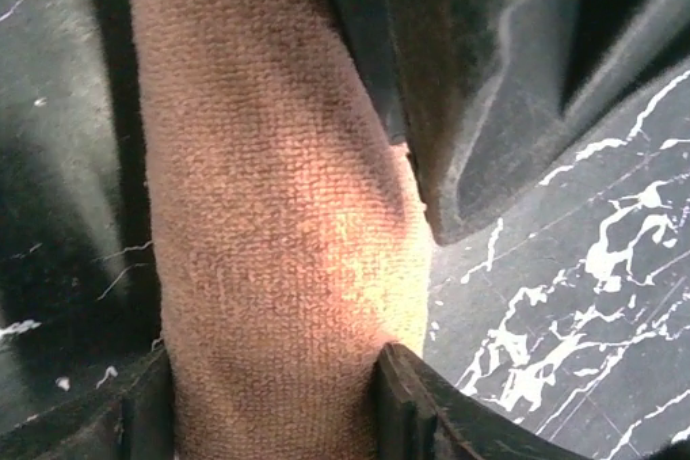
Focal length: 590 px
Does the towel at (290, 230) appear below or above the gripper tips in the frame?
Above
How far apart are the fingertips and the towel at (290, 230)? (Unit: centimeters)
Approximately 4.7 cm
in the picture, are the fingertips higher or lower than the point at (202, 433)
Higher
